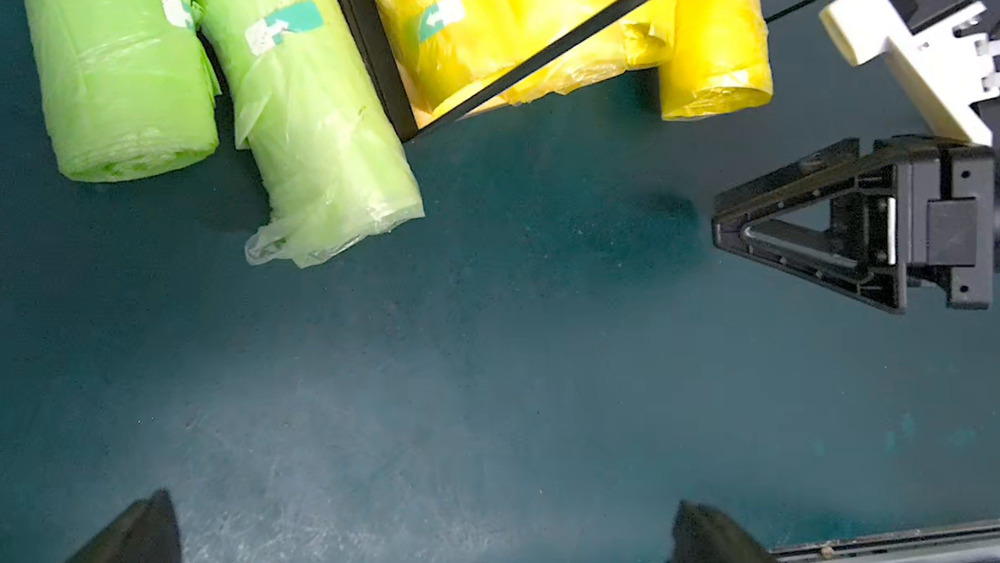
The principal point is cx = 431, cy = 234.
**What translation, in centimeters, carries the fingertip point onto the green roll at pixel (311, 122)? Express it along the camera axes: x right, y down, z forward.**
(-4.1, -8.4, 10.2)

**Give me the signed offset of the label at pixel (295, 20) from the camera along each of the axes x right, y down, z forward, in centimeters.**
(-4.7, -6.8, 19.8)

